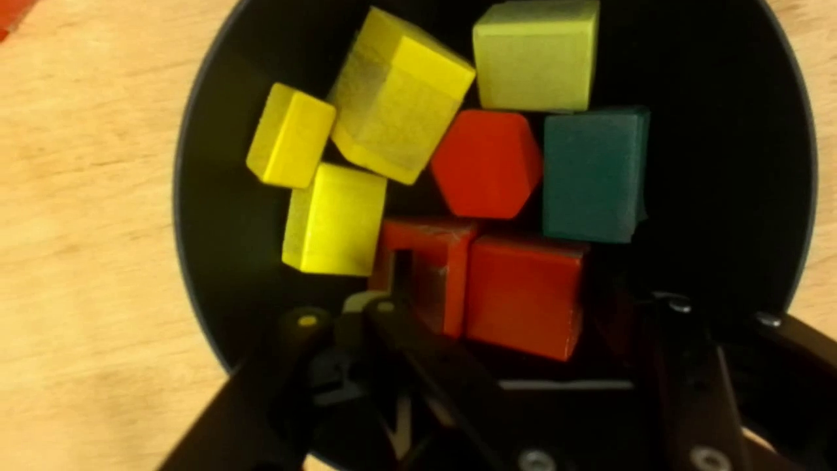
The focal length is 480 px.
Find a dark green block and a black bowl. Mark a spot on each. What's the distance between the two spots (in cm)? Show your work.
Dark green block: at (588, 176), depth: about 15.7 cm
Black bowl: at (215, 215), depth: about 13.7 cm
Offset in the image plane: about 11.4 cm
Depth offset = 15.7 - 13.7 = 2.0 cm
Straight-line distance = sqrt(offset in the image plane^2 + depth offset^2) = sqrt(11.4^2 + 2.0^2) = 11.6 cm
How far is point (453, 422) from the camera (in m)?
0.079
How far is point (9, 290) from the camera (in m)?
0.196
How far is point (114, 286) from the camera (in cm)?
19.7
